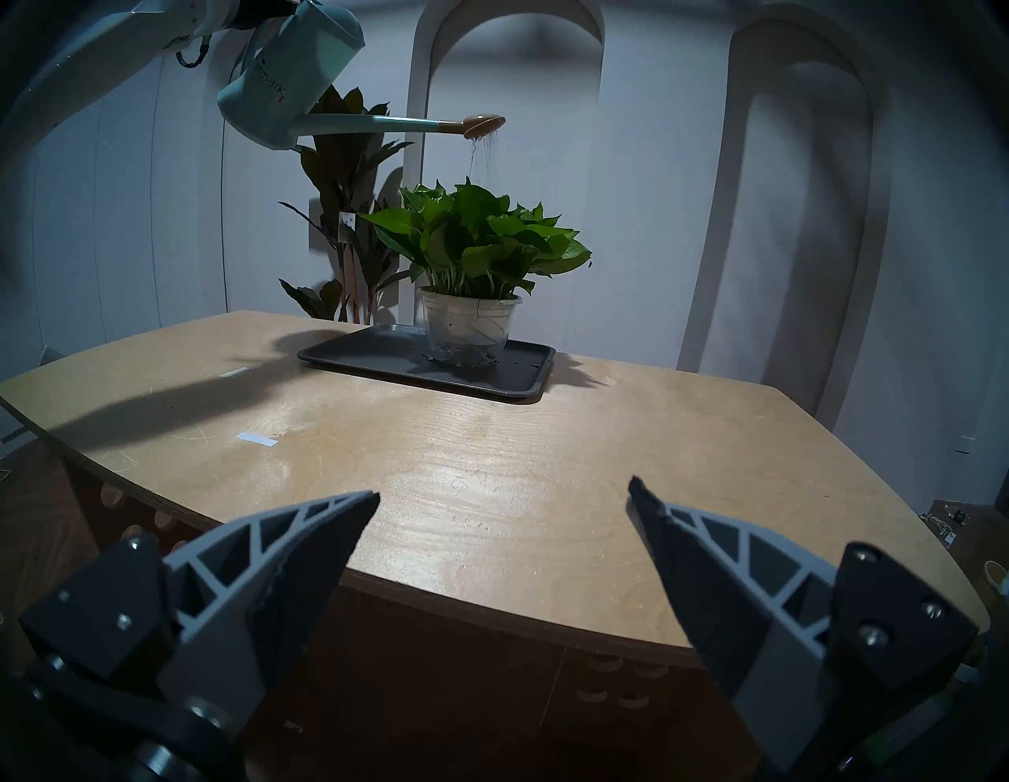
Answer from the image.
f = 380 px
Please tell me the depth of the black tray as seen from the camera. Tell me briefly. 61.8cm, roughly.
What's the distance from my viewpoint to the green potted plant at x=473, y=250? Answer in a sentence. I'd estimate 48.4cm.
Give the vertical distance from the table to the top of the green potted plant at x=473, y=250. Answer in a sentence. It reaches 24.7cm.
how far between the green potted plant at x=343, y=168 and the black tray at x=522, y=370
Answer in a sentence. My estimate is 142.2cm.
